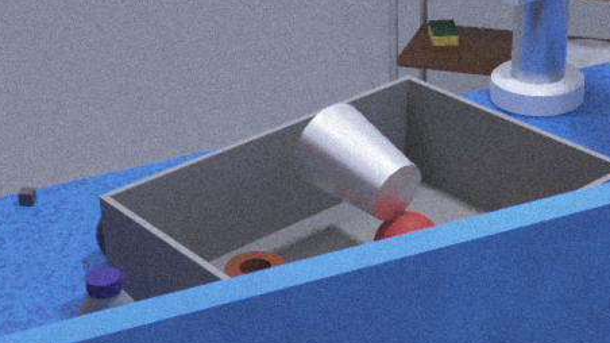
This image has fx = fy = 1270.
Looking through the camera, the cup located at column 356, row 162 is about 1.21 m away.
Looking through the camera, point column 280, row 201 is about 1.33 m away.
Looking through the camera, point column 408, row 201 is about 1.24 m away.
